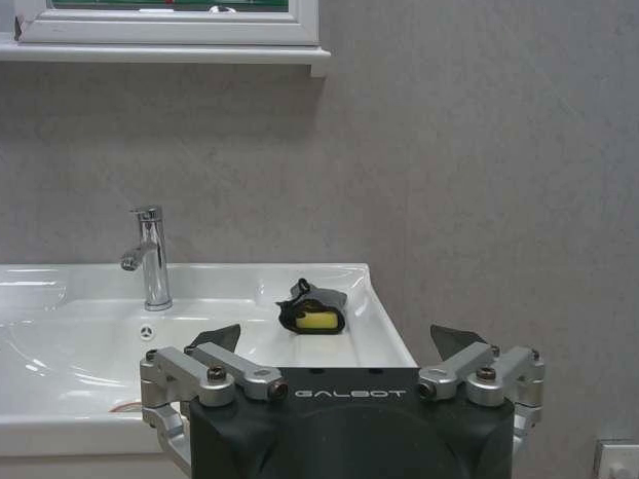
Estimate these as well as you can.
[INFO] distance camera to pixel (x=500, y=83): 78 cm
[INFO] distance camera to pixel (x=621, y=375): 89 cm
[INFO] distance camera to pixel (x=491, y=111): 79 cm
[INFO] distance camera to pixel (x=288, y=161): 79 cm
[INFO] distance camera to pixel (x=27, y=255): 80 cm
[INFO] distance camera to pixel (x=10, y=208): 78 cm
